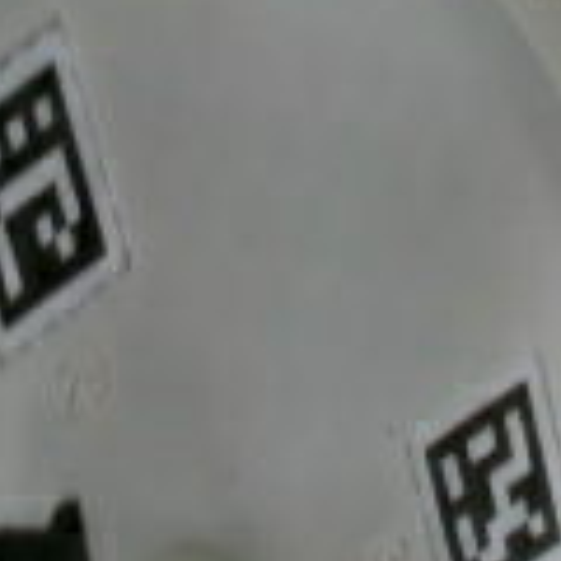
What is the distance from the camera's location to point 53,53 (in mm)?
124

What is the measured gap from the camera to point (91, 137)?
0.415ft

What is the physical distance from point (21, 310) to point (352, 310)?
0.06 m

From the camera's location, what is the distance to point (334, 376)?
132 mm

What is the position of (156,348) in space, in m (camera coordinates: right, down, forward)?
(-0.022, 0.007, 0.133)

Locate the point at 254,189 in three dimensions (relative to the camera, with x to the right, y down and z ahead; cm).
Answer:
(-0.4, -0.9, 12.7)

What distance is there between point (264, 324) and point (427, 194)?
0.03 meters

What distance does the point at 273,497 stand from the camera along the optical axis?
13.6cm

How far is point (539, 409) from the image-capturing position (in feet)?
0.43

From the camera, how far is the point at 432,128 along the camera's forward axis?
123 mm

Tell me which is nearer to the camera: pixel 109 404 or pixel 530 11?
pixel 530 11

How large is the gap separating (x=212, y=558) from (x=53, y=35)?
0.191ft

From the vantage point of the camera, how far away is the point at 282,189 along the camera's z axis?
0.415 ft

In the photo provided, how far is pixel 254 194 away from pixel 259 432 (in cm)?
2.5

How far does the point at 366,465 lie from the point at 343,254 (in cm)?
2.3

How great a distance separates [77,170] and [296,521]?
0.05 m

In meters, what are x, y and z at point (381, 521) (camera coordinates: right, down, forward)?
(0.018, 0.025, 0.136)

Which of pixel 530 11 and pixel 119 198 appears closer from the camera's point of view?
pixel 530 11

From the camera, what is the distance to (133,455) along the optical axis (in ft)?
0.45

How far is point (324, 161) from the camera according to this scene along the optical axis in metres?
0.12
